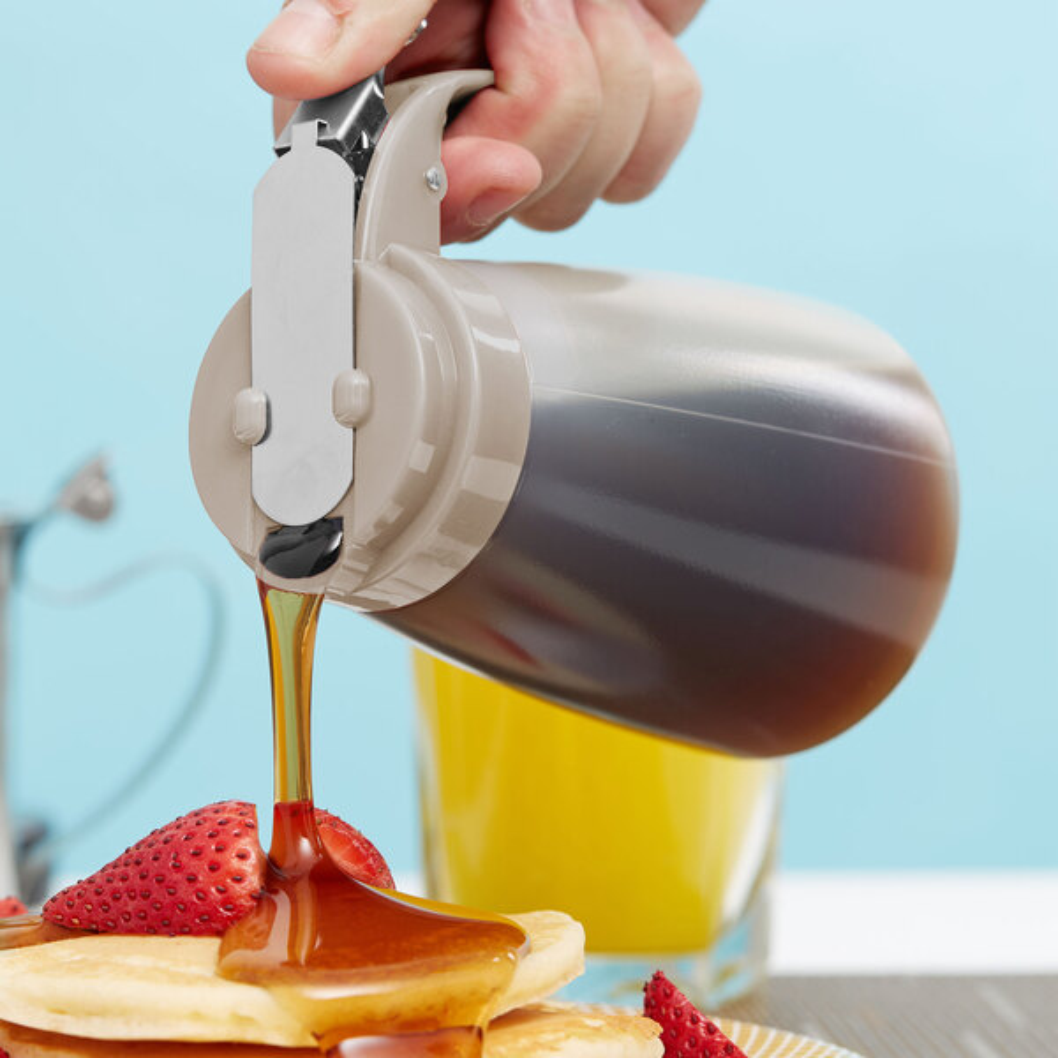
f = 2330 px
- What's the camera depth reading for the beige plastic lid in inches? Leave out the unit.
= 14.3
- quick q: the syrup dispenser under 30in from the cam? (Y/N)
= Y
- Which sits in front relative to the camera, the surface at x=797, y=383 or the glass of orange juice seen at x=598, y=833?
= surface at x=797, y=383
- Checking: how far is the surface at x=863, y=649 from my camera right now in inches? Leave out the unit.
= 17.0
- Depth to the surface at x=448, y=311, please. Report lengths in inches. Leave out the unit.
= 14.6
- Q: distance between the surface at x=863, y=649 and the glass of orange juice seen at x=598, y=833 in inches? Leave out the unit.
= 5.7
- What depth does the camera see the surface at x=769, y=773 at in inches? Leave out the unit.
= 22.3
